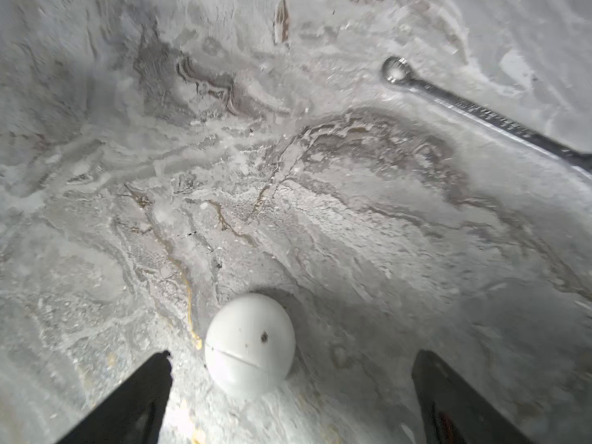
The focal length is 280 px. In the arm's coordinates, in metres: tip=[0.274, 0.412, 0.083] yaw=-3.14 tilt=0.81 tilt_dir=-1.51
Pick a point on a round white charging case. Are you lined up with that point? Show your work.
Round white charging case: at (250, 350)
Going straight down, the gripper lands at: (297, 347)
Gap right in the picture ~ -0.025 m
Gap up in the picture ~ 0.000 m
Picture right, in the arm's axes = (cos(yaw), sin(yaw)) = (cos(-3.14), sin(-3.14)) = (-1.000, -0.002)
Picture up, in the arm's axes = (-sin(yaw), cos(yaw)) = (0.002, -1.000)
Move = gap right * picture right + gap up * picture up = -0.025 * (-1.000, -0.002) + 0.000 * (0.002, -1.000) = (0.025, 0.000) m
Target = tip + move = (0.274, 0.412) + (0.025, 0.000) = (0.299, 0.412) m
Distance to move = sqrt(0.025**2 + 0.000**2) = 0.025 m
Lined up (within 0.02 m)? 0.025 >= 0.02, so no
